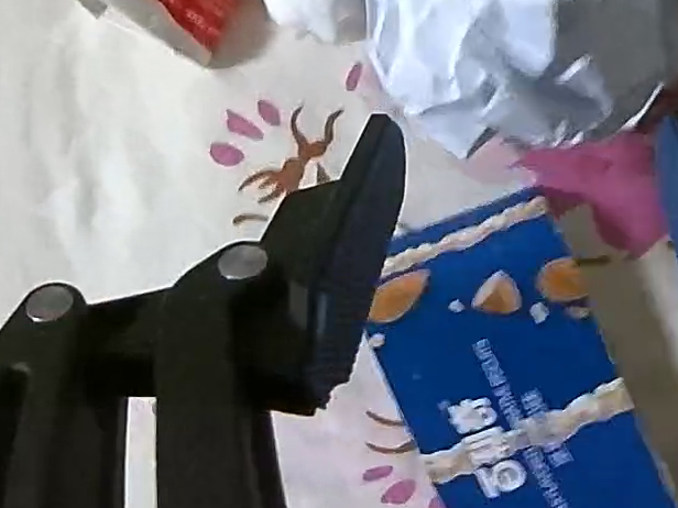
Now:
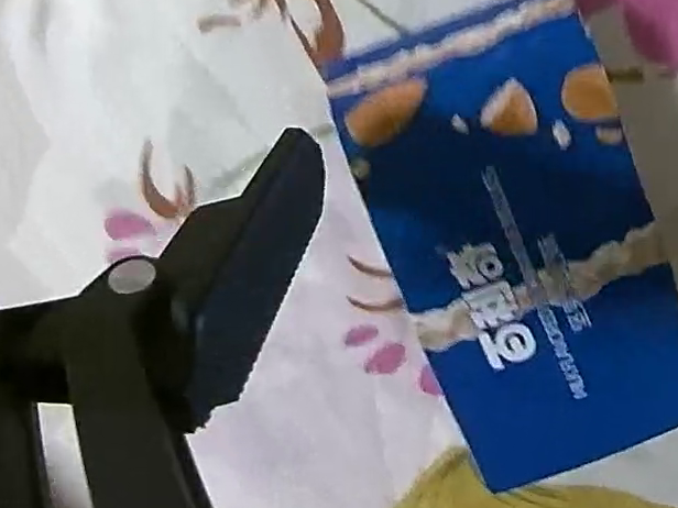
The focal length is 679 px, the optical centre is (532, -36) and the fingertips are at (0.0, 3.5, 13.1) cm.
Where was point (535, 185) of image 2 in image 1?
[519, 352]
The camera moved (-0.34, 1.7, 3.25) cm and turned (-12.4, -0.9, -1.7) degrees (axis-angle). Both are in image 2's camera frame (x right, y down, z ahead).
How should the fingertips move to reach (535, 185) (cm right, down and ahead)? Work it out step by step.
Same point in image 1: (519, 352)
Lens distortion: too large to triangulate
Depth: about 12.7 cm
Right of the camera: about 0.1 cm
Down from the camera: about 4.3 cm
Offset = (right, down, depth) - fingertips = (0.1, 4.3, 12.7) - (0.0, 3.5, 13.1) = (0.1, 0.8, -0.4) cm
Between the fingers? yes
